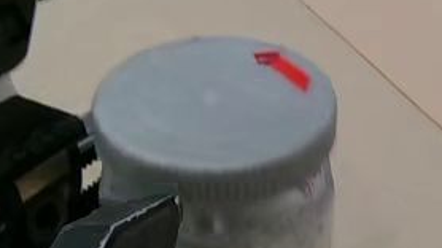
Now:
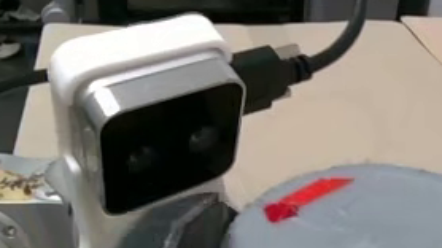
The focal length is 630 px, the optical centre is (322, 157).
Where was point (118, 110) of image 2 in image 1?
moved
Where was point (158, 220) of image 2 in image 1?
on the gripper
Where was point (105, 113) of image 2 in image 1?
moved
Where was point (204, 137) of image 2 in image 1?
moved
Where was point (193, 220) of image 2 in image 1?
on the gripper
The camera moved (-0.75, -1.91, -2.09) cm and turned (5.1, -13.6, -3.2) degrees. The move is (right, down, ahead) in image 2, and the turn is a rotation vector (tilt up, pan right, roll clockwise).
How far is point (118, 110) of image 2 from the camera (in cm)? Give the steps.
In image 1: it moved, so can't triangulate
Depth ≈ 15.9 cm
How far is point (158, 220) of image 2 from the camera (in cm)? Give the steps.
In image 1: it moves with the camera, so can't triangulate
Depth ≈ 8.4 cm
